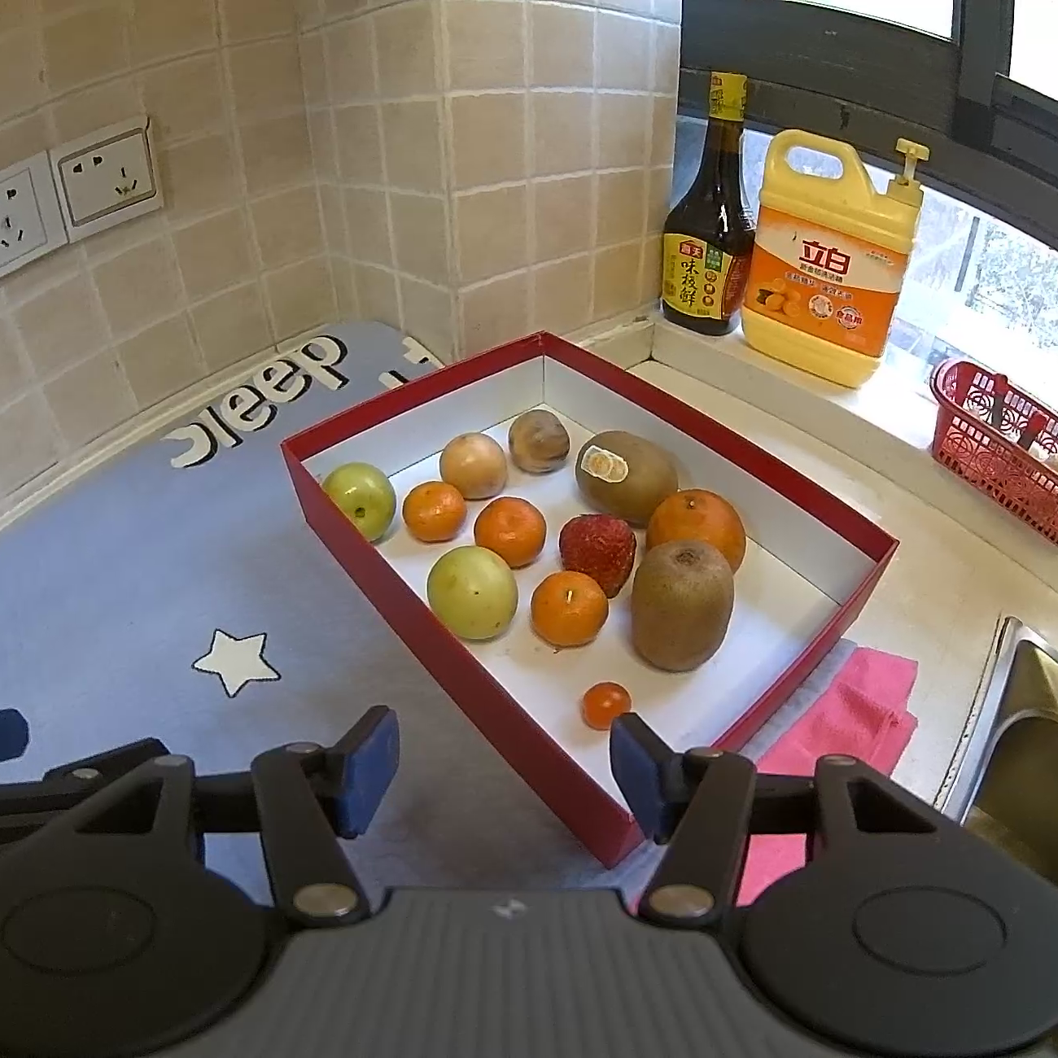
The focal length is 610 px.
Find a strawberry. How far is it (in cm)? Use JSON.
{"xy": [596, 545], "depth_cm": 33.2}
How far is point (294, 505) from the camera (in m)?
0.415
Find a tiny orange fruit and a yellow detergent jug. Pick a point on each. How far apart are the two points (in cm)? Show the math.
Tiny orange fruit: at (569, 604), depth ≈ 31.1 cm
Yellow detergent jug: at (836, 244), depth ≈ 39.5 cm
Difference in the image plane ≈ 38.0 cm
Depth difference = 39.5 - 31.1 = 8.4 cm
Total distance = √(difference in the image plane² + depth difference²) = √(38.0² + 8.4²) = 38.9 cm
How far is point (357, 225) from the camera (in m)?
0.445
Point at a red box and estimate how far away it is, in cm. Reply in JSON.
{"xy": [813, 563], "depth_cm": 33.4}
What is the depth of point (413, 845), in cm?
25.8
